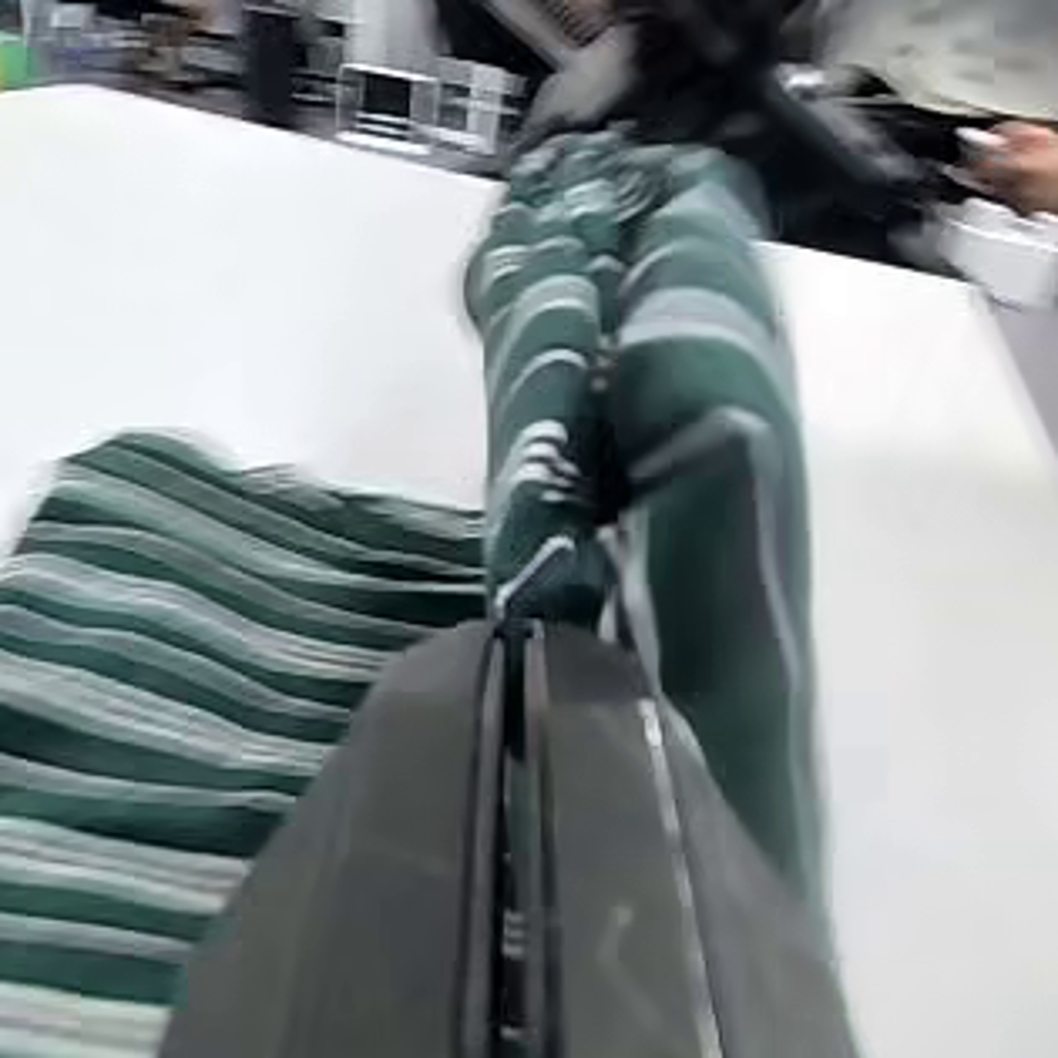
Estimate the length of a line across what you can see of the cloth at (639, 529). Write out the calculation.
Real span ≈ 3.4 cm
Endpoints: (489, 541), (804, 517)
Apparent span = √((804 - 489)² + (541 - 517)²) = 316 px
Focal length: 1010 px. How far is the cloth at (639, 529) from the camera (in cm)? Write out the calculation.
Distance from the camera = focal length × real span / apparent span = 1010 × 3.4 / 316 = 10.9 cm
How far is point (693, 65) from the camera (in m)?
0.30
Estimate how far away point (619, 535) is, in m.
0.11
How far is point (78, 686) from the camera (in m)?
0.20
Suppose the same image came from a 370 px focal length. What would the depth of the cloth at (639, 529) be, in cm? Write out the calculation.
Distance from the camera = focal length × real span / apparent span = 370 × 3.4 / 316 = 4.0 cm
